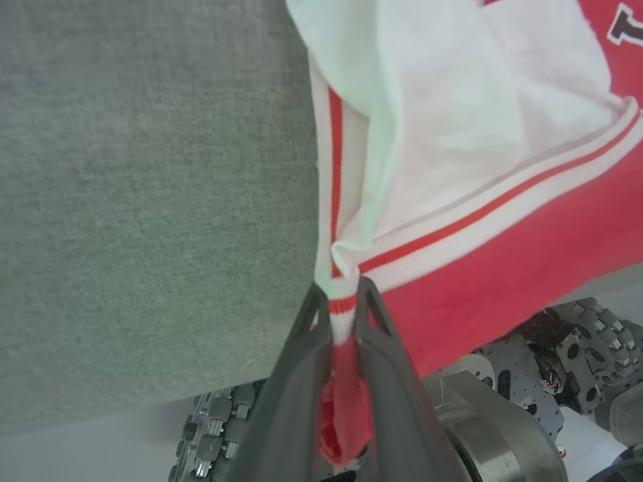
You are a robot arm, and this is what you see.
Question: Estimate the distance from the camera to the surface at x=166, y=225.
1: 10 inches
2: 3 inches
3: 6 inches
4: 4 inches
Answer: 4: 4 inches

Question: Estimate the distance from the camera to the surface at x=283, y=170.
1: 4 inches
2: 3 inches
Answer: 1: 4 inches

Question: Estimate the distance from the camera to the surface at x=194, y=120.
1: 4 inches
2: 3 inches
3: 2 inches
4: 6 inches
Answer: 1: 4 inches

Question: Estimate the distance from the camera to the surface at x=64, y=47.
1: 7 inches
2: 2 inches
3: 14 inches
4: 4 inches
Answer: 4: 4 inches

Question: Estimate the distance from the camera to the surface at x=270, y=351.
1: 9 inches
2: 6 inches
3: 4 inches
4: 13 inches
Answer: 2: 6 inches

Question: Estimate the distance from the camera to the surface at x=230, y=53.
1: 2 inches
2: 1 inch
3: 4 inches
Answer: 3: 4 inches

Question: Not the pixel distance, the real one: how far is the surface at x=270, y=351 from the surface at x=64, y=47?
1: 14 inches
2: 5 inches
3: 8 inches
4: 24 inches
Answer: 2: 5 inches

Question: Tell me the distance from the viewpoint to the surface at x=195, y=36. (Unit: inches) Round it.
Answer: 4 inches

